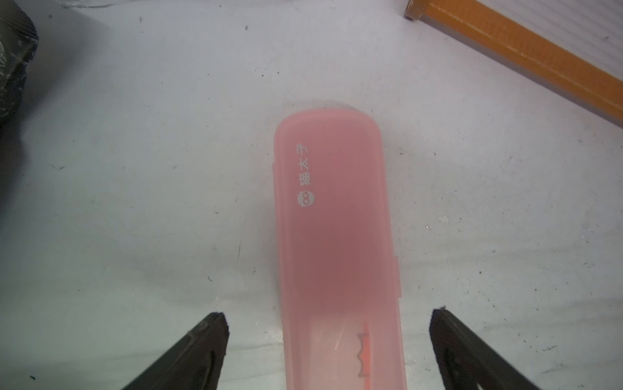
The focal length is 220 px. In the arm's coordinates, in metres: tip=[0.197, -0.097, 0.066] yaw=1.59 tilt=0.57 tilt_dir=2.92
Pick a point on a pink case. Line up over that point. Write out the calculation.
Pink case: pixel (338, 263)
Spot straight below the gripper: (310, 284)
Offset right in the image ≈ 0.019 m
Offset up in the image ≈ 0.013 m
Image right, in the arm's axes = (cos(yaw), sin(yaw)) = (cos(1.59), sin(1.59)) = (-0.019, 1.000)
Image up, in the arm's axes = (-sin(yaw), cos(yaw)) = (-1.000, -0.019)
Move = offset right × image right + offset up × image up = 0.019 × (-0.019, 1.000) + 0.013 × (-1.000, -0.019) = (-0.013, 0.019) m
New position = tip + move = (0.197, -0.097) + (-0.013, 0.019) = (0.184, -0.078) m
Length of the move = √((-0.013)² + 0.019²) = 0.023 m
Lined up before the move (within 0.02 m)? 0.023 ≥ 0.02, so no
